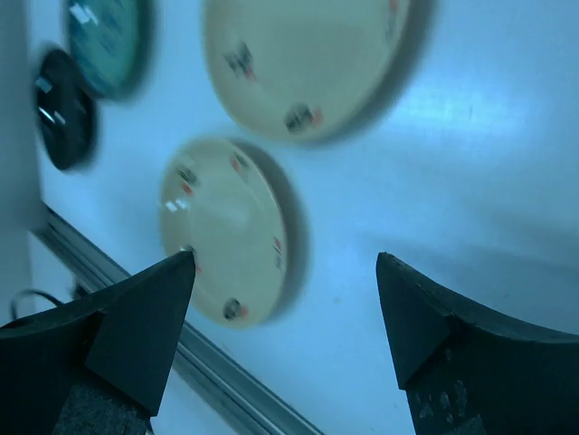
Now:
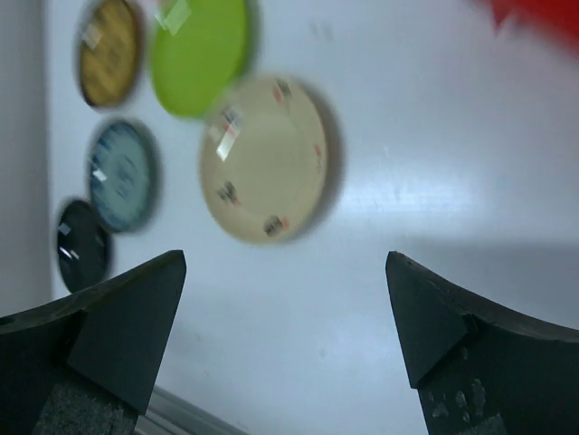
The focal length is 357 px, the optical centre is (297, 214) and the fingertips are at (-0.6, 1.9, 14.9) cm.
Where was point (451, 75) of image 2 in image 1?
out of view
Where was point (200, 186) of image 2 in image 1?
[202, 46]
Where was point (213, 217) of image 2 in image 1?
[217, 94]
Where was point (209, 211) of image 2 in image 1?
[211, 85]
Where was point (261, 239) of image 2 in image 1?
[278, 132]
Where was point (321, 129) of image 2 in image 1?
out of view
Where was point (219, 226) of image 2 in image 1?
[222, 106]
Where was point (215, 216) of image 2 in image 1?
[219, 93]
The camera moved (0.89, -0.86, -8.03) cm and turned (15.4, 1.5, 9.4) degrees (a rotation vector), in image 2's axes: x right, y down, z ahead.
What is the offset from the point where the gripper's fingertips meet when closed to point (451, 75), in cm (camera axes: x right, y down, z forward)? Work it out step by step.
Match in image 1: out of view, so can't triangulate
Depth: about 23.2 cm
Right of the camera: about 10.2 cm
Down from the camera: about -9.2 cm
Offset = (right, down, depth) - fingertips = (10.2, -9.2, 23.2) - (-0.6, 1.9, 14.9) = (10.8, -11.1, 8.3) cm
Between the fingers? no
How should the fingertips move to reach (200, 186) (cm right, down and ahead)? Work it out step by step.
Match in image 1: (202, 46)
Lens distortion: small
With the camera's turn undone = (202, 46) rotated by (-15.4, -1.5, -9.4) degrees = (183, 168)
Parallax in y = 168 - 186 = -18 px
Pixels from centre = 168 - 214 = -46 px
Depth = (focal length * move down - pixels from centre * move ahead) / parallax = (357 * (-0.86) - (-46) * (-8.03)) / (-18) = (-307.02 - 369.38) / (-18) = -676.4 / (-18) = 37.6 cm
Right of the camera = (x - centre x) * depth / focal length = (200 - 297) * 37.6 / 357 = -10.2 cm
Down from the camera = (y - centre y) * depth / focal length = (186 - 214) * 37.6 / 357 = -2.9 cm
Offset = (right, down, depth) - fingertips = (-10.2, -2.9, 37.6) - (-0.6, 1.9, 14.9) = (-9.6, -4.8, 22.7) cm
Between the fingers? no
